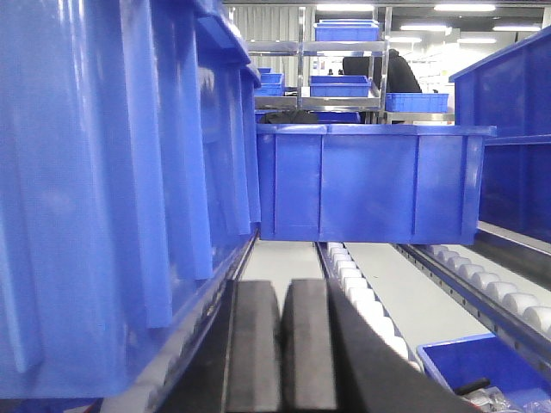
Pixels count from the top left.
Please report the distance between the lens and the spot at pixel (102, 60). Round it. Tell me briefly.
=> Somewhere near 7 inches.
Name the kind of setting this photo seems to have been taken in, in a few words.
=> A warehouse or industrial workspace
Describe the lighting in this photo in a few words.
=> Bright, from overhead strip lights
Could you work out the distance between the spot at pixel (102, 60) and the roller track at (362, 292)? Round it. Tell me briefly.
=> Roughly 14 inches.
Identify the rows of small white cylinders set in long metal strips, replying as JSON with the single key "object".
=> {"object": "conveyor rollers"}
